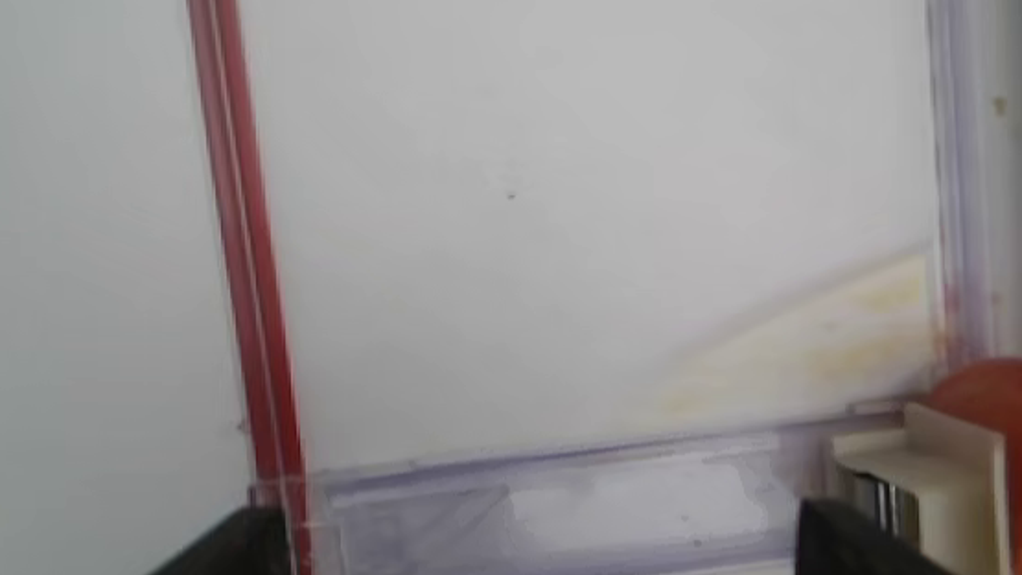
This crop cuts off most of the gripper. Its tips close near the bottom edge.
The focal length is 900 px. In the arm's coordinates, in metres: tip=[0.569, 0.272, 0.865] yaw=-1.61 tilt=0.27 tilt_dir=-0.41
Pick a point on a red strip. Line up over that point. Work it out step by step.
Red strip: at (218, 46)
Where the gripper would land: (499, 429)
Error right in the image ~ -0.060 m
Error up in the image ~ 0.086 m
Image right, in the arm's axes = (cos(yaw), sin(yaw)) = (cos(-1.61), sin(-1.61)) = (-0.039, -0.999)
Image up, in the arm's axes = (-sin(yaw), cos(yaw)) = (0.999, -0.039)
Move = error right * image right + error up * image up = -0.060 * (-0.039, -0.999) + 0.086 * (0.999, -0.039) = (0.088, 0.057) m
Goal = tip + move = (0.569, 0.272) + (0.088, 0.057) = (0.657, 0.329) m
Distance to move = sqrt(0.088**2 + 0.057**2) = 0.105 m
Lined up to begin with (within 0.02 m)? 0.105 >= 0.02, so no
